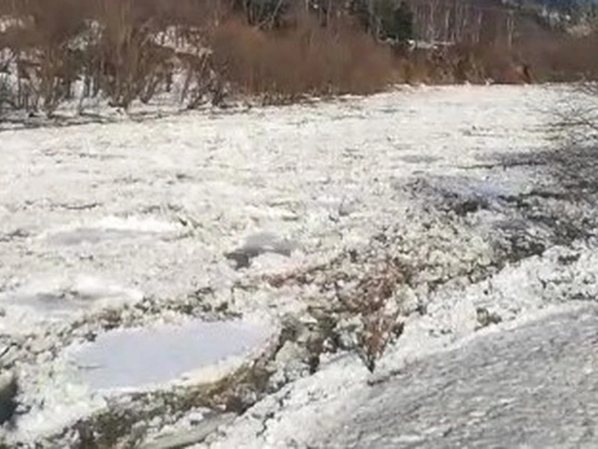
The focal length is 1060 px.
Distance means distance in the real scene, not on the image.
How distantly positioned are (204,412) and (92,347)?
1179 millimetres

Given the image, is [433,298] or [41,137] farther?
[41,137]

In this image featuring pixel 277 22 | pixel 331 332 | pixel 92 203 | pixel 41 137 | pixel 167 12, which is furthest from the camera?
pixel 277 22

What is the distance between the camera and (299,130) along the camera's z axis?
2023cm

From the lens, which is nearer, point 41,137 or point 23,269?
point 23,269

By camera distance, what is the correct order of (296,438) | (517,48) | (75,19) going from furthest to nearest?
(517,48), (75,19), (296,438)

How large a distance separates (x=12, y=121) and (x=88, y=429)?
16.2 m

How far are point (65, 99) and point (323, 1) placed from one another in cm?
2861

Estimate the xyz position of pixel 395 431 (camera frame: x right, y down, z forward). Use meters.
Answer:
(0.51, 1.10, 5.62)

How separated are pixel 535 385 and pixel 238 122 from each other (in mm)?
15838

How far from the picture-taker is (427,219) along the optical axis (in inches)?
447

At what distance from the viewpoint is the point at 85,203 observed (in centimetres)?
1143

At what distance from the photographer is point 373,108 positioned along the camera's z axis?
89.1 feet

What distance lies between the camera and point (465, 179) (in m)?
14.3

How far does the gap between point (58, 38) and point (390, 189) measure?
14357mm

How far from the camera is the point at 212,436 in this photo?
18.6 ft

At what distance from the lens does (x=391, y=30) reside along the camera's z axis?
54.5 meters

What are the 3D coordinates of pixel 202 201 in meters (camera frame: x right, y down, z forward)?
(-1.07, -0.25, 11.81)

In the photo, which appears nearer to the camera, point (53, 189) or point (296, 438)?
point (296, 438)

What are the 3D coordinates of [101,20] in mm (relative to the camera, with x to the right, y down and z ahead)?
(-4891, -5039, 26272)

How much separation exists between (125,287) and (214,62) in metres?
20.3

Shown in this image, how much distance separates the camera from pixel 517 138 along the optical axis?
1994 centimetres

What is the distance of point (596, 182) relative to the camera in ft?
46.6
